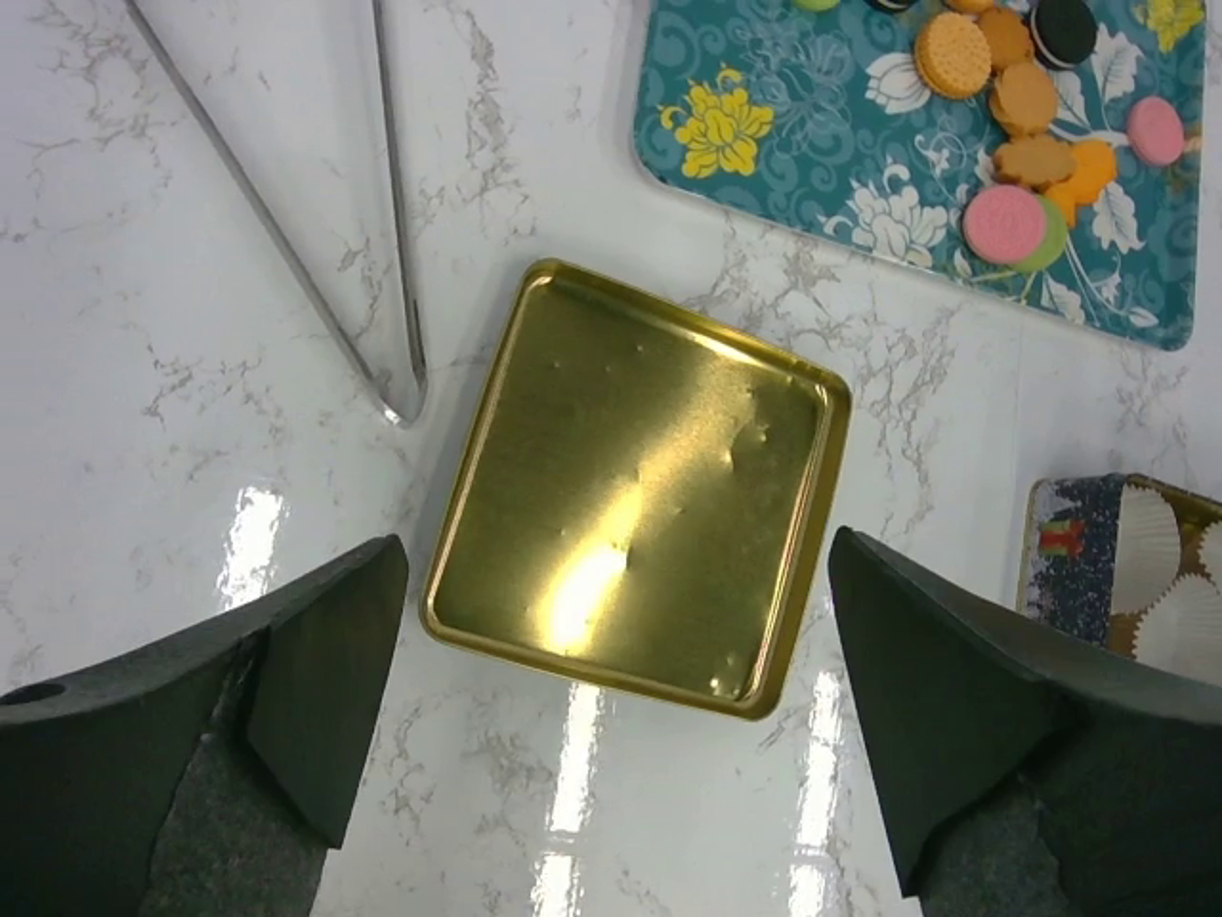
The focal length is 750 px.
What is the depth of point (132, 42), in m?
0.299
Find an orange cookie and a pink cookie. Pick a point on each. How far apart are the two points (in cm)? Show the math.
Orange cookie: pixel (1024, 94), depth ≈ 42.8 cm
Pink cookie: pixel (1003, 218), depth ≈ 41.5 cm
Gap in the image plane ≈ 7.9 cm
Depth gap = 42.8 - 41.5 = 1.3 cm
Straight-line distance = sqrt(gap in the image plane^2 + depth gap^2) = sqrt(7.9^2 + 1.3^2) = 8.0 cm
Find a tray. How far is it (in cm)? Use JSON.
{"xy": [842, 151], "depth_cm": 40.2}
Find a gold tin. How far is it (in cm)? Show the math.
Position in the image: (642, 497)
Edge pixels: (591, 680), (696, 314)
Span in the image = sqrt((696 - 591)^2 + (680 - 314)^2) = 381 px
True span ≈ 17.7 cm
Depth = focal length * true span / span in the image = 750 * 17.7 / 381 = 34.8 cm
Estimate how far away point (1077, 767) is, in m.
0.070
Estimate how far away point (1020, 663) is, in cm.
8.4
